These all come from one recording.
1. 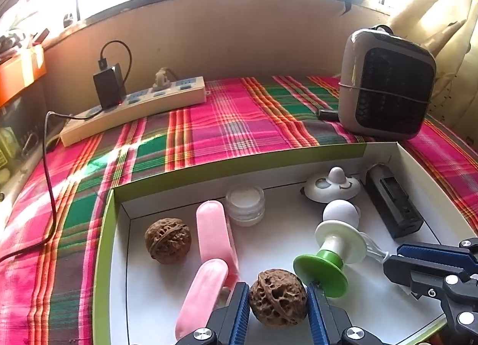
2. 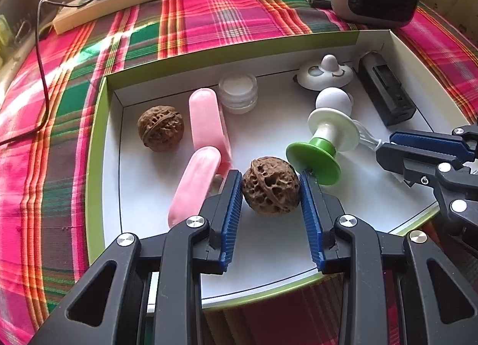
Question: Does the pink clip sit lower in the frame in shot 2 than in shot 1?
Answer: No.

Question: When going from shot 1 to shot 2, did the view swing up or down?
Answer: Down.

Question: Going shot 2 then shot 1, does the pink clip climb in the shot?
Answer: No.

